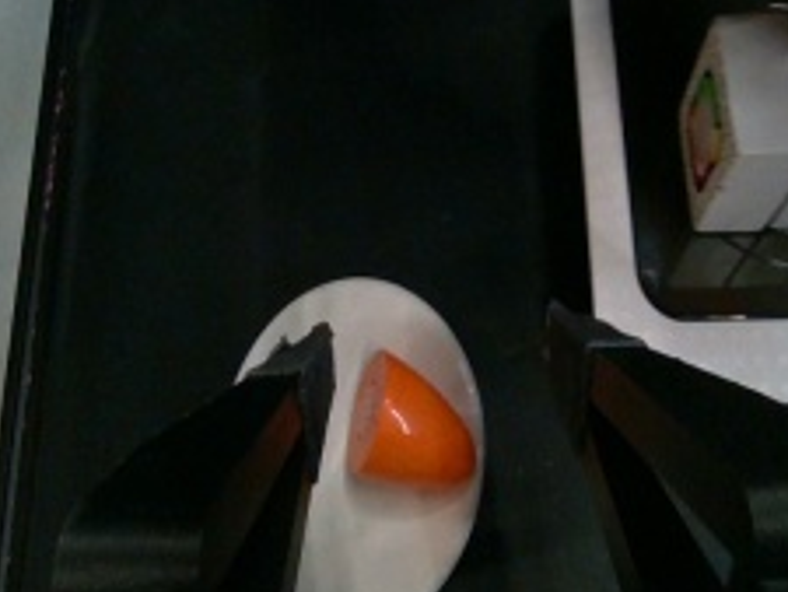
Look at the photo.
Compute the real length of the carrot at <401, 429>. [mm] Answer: 40 mm
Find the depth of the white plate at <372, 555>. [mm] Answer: 192 mm
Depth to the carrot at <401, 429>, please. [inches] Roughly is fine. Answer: 7 in
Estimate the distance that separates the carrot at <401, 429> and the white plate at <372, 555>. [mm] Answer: 36 mm
